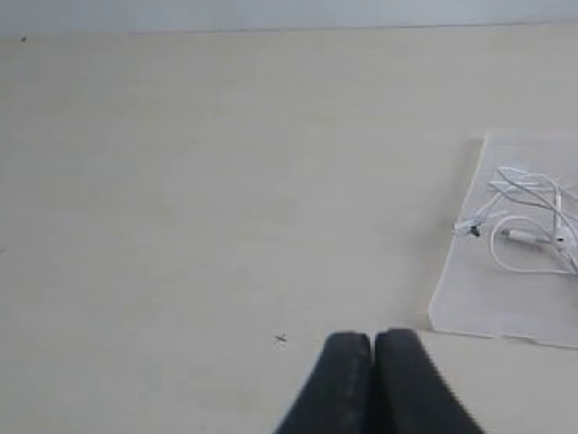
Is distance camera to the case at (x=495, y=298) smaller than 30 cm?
No

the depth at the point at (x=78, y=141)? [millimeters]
It's 790 mm away.

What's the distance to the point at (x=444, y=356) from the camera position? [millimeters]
470 mm.

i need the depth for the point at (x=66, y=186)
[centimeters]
73.6 cm, roughly.

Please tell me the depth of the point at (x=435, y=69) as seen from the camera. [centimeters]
Approximately 68.6 cm.

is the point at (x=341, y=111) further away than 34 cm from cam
Yes

